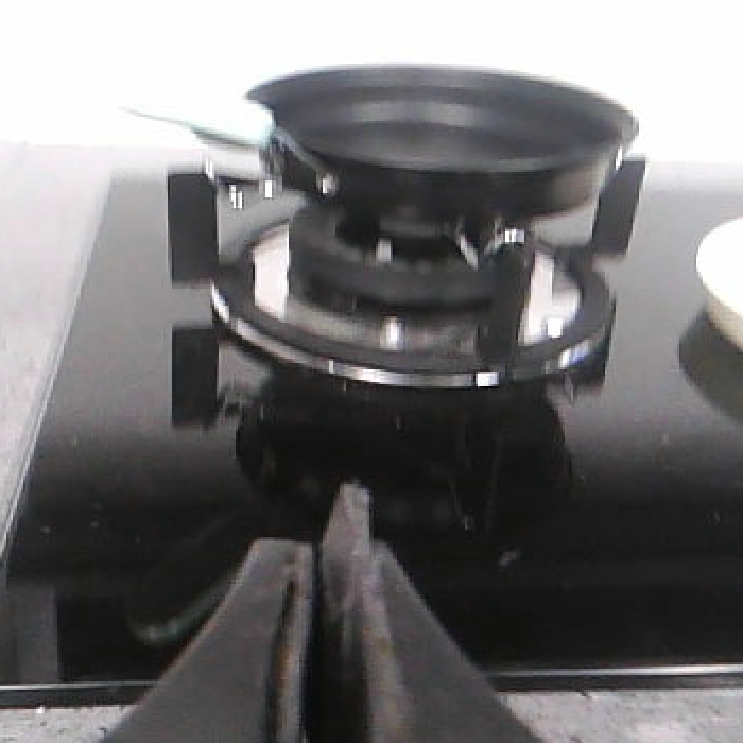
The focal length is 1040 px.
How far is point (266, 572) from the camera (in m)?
0.12
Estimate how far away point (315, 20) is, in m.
0.68
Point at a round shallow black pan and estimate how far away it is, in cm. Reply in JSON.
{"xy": [398, 143], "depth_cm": 47.0}
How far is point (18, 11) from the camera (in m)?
0.66
